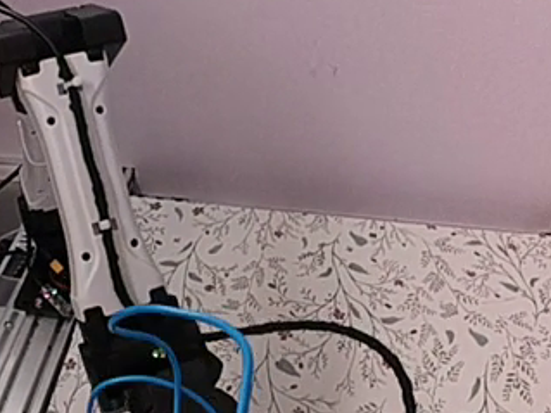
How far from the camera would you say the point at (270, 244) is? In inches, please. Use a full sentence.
The depth of the point at (270, 244) is 32.0 in.
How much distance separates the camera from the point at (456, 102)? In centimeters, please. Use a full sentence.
From the viewpoint of this photo, the point at (456, 102) is 82.3 cm away.
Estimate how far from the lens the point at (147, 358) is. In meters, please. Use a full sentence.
Seen from the camera, the point at (147, 358) lies at a depth of 0.379 m.
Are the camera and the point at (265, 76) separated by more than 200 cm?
no
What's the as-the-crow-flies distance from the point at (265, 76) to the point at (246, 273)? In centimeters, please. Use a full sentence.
Going straight from the point at (265, 76) to the point at (246, 273) covers 27.5 cm.
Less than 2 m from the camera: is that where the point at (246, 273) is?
yes
